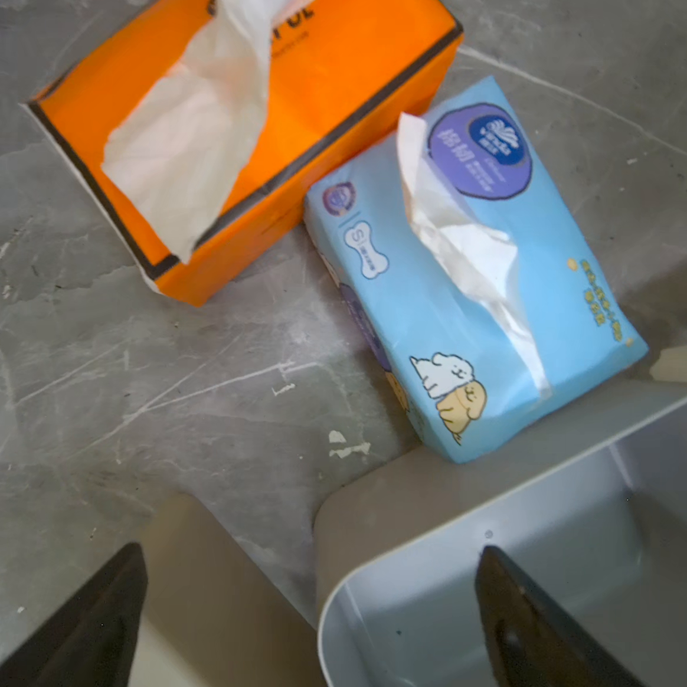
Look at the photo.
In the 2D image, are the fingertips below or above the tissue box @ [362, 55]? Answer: In the 2D image, the fingertips are below the tissue box @ [362, 55].
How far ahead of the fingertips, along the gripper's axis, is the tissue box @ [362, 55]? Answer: About 116 mm.
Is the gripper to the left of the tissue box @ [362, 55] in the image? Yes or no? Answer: yes
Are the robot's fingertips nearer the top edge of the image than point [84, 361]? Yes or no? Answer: No.
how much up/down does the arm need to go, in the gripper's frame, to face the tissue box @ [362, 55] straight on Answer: Around 112 mm up, I think.
